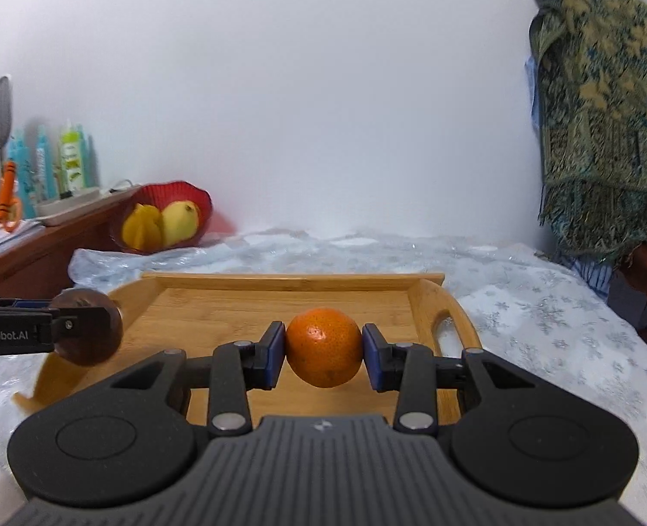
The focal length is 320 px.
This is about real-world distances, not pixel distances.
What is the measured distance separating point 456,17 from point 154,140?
29.61 inches

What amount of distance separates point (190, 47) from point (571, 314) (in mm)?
875

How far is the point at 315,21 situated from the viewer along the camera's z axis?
52.8cm

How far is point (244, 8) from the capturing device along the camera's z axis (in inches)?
20.75

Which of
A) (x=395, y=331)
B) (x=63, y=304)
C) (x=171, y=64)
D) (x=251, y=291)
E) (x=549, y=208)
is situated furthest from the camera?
(x=171, y=64)

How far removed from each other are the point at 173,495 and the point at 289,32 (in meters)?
0.73

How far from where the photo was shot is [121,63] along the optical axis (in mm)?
598

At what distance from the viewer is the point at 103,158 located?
2.327ft

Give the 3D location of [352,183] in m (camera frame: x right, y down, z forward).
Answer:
(0.060, -0.165, 0.656)

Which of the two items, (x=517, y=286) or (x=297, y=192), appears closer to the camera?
(x=517, y=286)

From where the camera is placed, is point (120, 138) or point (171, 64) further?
point (120, 138)

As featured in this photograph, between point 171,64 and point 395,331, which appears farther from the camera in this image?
point 171,64

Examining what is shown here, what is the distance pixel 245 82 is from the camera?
0.60 meters

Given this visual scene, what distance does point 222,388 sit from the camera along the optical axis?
72 millimetres

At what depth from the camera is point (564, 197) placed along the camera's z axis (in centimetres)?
46.0

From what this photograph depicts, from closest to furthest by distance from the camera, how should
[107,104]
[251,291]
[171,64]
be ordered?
[251,291], [171,64], [107,104]

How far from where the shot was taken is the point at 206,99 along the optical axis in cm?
62.2

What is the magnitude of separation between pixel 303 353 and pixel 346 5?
0.68m

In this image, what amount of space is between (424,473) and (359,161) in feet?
2.11

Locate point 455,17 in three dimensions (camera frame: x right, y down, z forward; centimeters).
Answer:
(27.5, -50.6, 47.9)

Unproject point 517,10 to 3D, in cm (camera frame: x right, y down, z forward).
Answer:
(42.5, -54.7, 43.6)

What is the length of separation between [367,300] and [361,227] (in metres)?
0.37

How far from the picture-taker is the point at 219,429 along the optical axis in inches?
2.20
